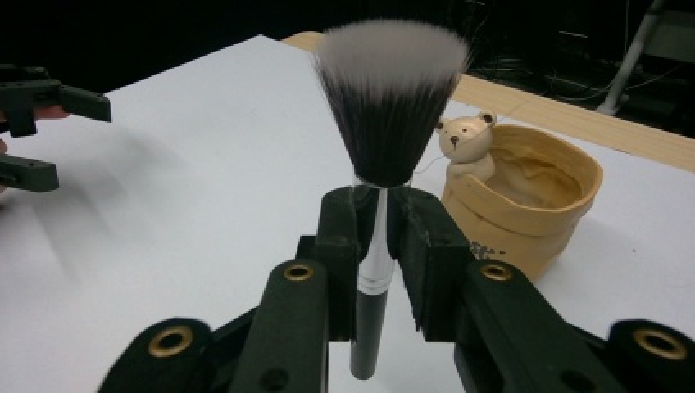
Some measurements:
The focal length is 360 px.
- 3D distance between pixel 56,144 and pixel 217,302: 324 mm
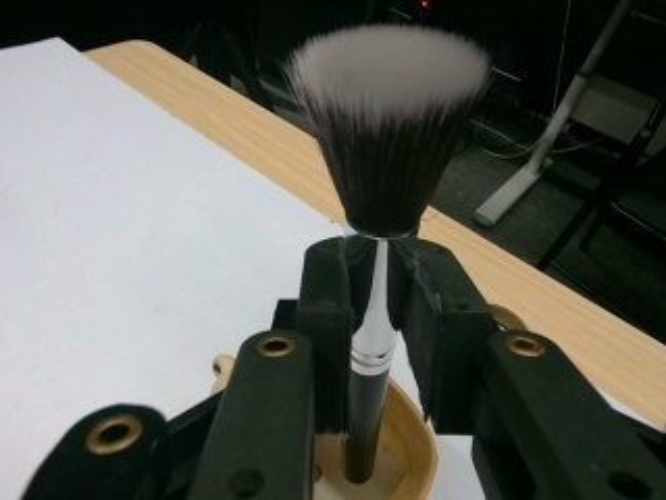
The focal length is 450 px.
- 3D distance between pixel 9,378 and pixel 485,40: 1817 mm
